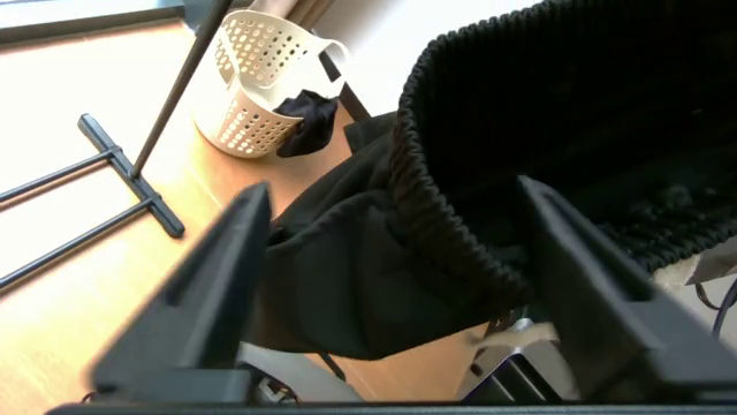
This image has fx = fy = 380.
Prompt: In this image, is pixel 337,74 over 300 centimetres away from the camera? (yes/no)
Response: no

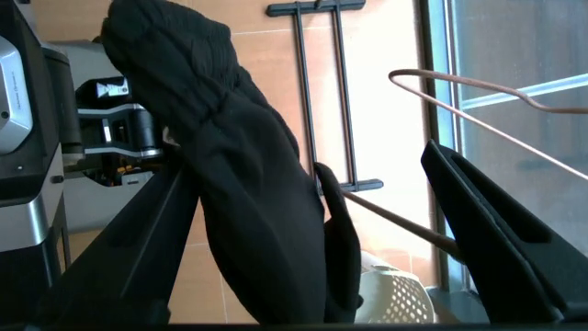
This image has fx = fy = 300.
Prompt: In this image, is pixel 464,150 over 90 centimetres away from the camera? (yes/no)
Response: yes

